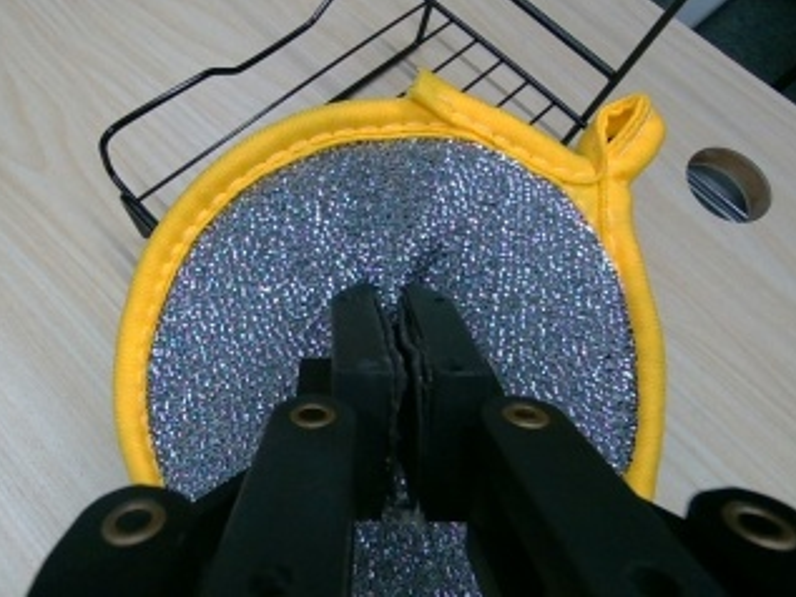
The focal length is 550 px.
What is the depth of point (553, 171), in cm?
12.5
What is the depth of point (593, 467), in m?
0.061
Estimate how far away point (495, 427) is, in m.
0.069
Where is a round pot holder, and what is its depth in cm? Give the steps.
Position in the image: (387, 194)
Edges: (131, 286), (645, 284)
Size in the image = √((645 − 131)² + (286 − 284)²) = 514 px
Actual size ≈ 11.6 cm
Depth = focal length × actual size / size in the image = 550 × 11.6 / 514 = 12.4 cm
